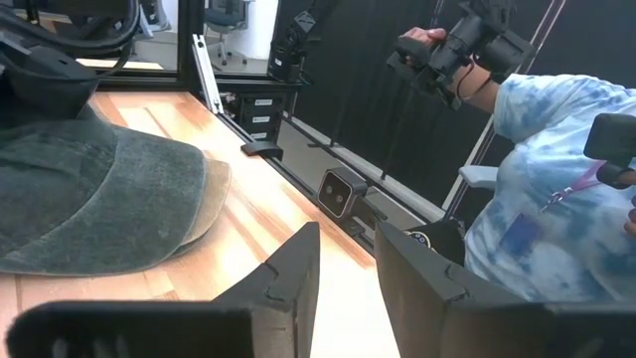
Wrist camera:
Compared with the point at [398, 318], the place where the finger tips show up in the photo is higher.
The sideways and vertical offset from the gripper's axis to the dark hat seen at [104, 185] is 176 millimetres to the left and 30 millimetres down.
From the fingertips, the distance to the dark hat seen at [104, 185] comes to 221 millimetres.
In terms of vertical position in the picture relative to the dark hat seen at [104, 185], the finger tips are further down.
